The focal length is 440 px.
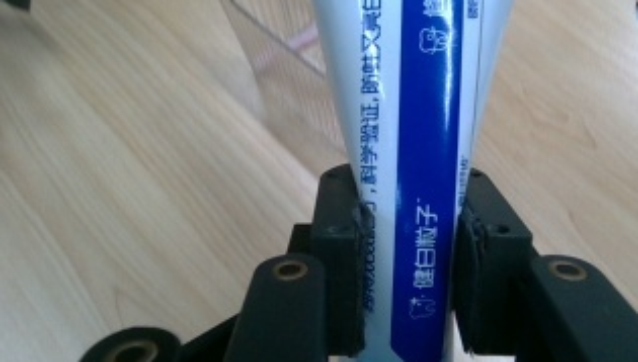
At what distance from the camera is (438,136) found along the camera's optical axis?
0.078 metres

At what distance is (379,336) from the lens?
83mm

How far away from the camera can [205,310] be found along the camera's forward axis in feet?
0.852

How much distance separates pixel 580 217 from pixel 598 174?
0.033 m

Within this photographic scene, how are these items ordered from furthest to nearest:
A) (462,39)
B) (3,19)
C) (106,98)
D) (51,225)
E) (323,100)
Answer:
1. (3,19)
2. (106,98)
3. (51,225)
4. (323,100)
5. (462,39)

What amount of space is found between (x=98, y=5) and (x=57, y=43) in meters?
0.041

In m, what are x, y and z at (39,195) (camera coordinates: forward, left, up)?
(0.292, 0.174, -0.009)

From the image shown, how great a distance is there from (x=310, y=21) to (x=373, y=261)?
0.879ft

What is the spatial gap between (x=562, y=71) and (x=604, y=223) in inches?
4.38

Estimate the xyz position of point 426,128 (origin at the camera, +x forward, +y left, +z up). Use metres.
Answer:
(0.078, -0.019, 0.009)

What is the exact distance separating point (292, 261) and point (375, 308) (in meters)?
0.021

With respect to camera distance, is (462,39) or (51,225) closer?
(462,39)

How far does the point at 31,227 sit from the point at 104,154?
60mm

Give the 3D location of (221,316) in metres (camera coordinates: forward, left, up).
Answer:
(0.258, 0.054, -0.077)

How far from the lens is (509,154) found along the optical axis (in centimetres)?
27.8

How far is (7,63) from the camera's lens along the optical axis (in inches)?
12.92

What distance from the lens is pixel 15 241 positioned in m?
0.282

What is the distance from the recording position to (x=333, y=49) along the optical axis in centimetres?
8.0

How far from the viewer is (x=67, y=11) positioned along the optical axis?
0.341 metres

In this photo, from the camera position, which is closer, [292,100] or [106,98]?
[292,100]

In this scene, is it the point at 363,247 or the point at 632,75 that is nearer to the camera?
the point at 363,247

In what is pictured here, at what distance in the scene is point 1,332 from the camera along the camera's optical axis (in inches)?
10.40

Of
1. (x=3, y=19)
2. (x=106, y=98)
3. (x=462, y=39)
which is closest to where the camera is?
(x=462, y=39)
